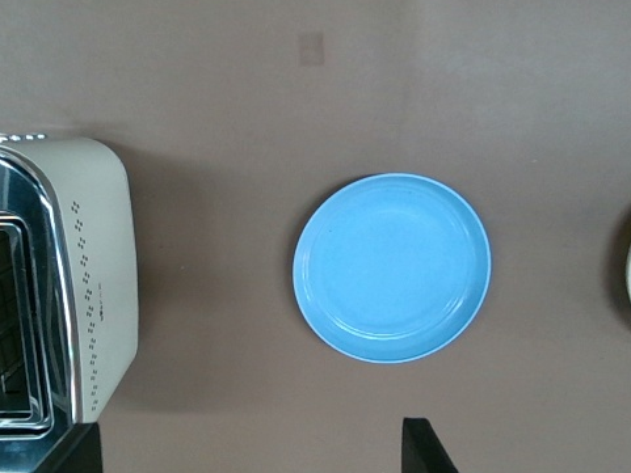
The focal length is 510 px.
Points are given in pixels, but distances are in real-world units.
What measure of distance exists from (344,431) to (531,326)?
0.777ft

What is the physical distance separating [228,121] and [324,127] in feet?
0.305

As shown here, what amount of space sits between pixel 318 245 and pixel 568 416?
1.169 feet

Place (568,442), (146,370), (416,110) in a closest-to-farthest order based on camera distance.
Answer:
(416,110) → (146,370) → (568,442)

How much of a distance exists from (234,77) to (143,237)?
0.183m

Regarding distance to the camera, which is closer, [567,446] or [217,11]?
[217,11]

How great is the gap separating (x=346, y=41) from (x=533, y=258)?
29.4 cm

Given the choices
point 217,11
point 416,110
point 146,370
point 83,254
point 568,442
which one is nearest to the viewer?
point 83,254

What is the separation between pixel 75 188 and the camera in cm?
35.8

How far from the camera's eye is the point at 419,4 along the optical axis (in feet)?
1.571

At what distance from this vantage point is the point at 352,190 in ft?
1.622

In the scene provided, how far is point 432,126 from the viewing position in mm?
505

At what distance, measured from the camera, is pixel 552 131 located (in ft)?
1.693

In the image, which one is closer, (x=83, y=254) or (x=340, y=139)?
(x=83, y=254)

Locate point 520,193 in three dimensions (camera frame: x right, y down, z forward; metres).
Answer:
(0.207, -0.044, 0.528)

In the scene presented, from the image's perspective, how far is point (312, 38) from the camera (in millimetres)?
478

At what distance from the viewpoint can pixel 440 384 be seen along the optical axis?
0.570 meters

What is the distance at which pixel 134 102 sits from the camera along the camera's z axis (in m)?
0.478

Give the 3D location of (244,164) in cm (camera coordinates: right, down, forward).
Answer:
(-7.0, -7.1, 50.0)

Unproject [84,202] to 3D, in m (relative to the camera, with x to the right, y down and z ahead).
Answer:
(-0.171, -0.025, 0.368)

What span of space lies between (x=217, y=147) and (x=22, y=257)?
0.721ft

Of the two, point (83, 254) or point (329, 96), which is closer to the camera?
point (83, 254)

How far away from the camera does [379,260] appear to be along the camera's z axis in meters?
0.525
